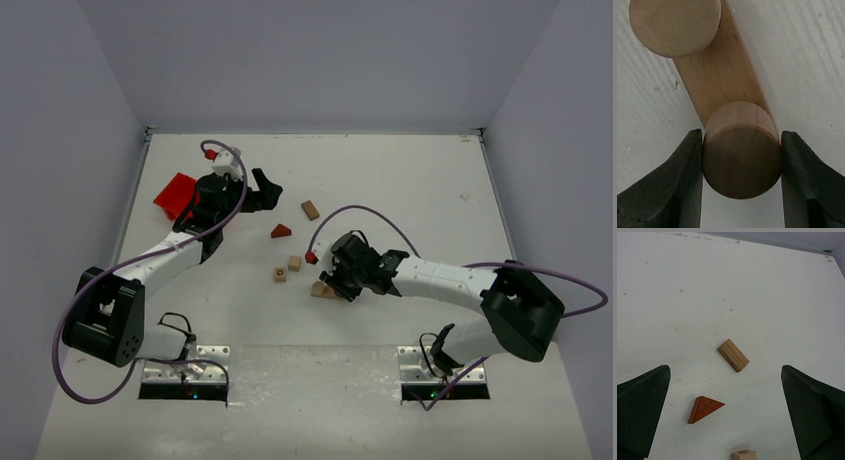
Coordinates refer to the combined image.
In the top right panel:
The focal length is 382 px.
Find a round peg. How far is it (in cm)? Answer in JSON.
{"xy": [741, 160], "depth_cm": 13.1}
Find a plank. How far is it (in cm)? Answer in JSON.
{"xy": [723, 73], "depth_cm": 15.7}
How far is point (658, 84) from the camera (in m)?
0.17
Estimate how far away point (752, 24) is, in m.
0.17
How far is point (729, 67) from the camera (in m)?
0.16
